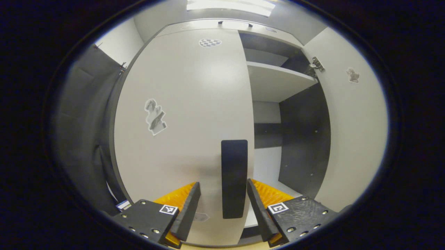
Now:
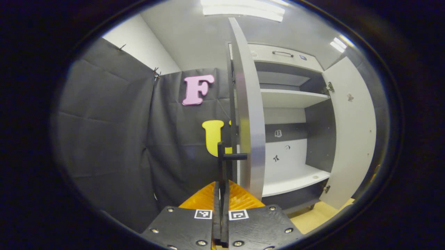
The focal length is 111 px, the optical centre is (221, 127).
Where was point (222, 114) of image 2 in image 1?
hidden
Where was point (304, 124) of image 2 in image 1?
[278, 126]
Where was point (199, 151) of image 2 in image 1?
hidden
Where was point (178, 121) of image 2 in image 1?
hidden
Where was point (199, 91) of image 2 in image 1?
hidden
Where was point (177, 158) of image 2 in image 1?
hidden
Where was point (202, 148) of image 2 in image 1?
hidden
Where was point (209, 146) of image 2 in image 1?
hidden
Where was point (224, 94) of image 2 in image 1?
hidden
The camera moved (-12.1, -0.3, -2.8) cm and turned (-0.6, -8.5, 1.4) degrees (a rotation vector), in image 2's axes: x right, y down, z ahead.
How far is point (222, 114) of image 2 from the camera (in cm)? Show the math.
In image 1: hidden, so can't triangulate
Depth: about 90.1 cm
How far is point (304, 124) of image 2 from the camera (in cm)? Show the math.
In image 1: (278, 126)
Lens distortion: too large to triangulate
Depth: about 62.8 cm
